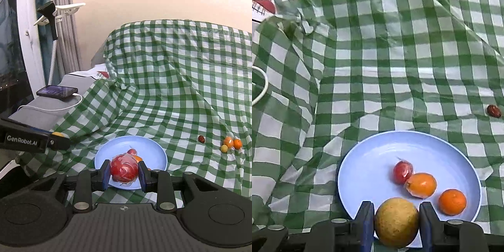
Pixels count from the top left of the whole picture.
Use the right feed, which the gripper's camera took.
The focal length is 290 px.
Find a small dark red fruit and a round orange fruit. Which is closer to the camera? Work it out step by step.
Small dark red fruit: pixel (493, 111), depth ≈ 54.1 cm
Round orange fruit: pixel (452, 201), depth ≈ 37.0 cm
Depths: 37.0 < 54.1
Closer to the camera: round orange fruit
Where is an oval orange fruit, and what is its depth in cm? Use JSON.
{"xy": [422, 184], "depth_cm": 37.7}
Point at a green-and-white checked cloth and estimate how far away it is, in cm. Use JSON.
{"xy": [446, 14], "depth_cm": 58.0}
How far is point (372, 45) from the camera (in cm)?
64.1
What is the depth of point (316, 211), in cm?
35.7
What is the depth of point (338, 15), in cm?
61.7
